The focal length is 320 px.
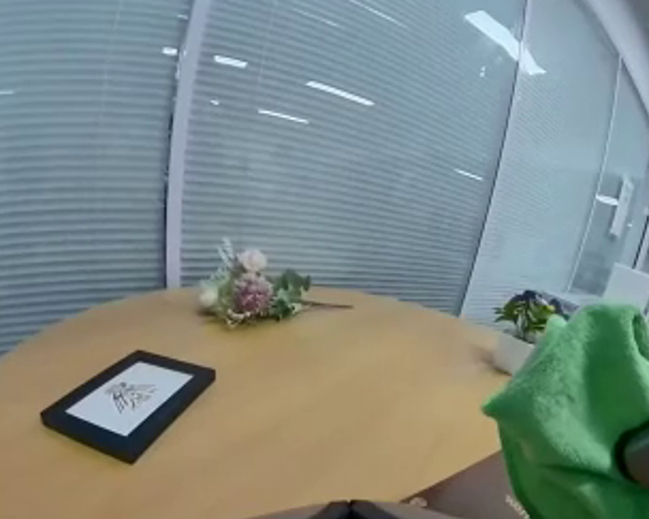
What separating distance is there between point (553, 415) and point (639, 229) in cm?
386.7

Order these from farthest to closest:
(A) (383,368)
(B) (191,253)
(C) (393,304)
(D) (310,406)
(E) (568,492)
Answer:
(C) (393,304), (B) (191,253), (A) (383,368), (D) (310,406), (E) (568,492)

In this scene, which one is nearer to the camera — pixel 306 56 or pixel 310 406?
pixel 310 406

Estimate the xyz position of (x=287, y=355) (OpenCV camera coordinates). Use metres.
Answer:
(-0.055, 0.134, 0.440)

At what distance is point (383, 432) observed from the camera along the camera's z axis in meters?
0.29

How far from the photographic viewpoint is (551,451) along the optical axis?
0.09m

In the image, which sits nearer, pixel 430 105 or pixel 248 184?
pixel 248 184

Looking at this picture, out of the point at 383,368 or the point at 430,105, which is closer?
the point at 383,368

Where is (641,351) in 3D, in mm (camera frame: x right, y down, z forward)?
(136, 30, 98)

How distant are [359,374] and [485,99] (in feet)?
3.80

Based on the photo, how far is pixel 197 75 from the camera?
69.8cm

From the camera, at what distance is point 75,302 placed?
25.29 inches

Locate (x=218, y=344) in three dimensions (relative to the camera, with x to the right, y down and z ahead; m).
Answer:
(-0.154, 0.118, 0.444)

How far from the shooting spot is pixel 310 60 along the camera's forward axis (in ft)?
2.65

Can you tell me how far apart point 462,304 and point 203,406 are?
1213 millimetres

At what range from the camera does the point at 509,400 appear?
10.3 cm

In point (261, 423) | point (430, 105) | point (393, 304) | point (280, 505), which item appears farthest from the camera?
point (430, 105)

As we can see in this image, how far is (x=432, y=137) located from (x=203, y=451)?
1072 millimetres

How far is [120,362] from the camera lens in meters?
0.33

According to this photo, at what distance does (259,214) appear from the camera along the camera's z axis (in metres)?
0.83

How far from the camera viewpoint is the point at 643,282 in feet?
4.33

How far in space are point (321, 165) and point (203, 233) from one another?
0.35 m

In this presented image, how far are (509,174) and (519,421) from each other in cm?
140.4
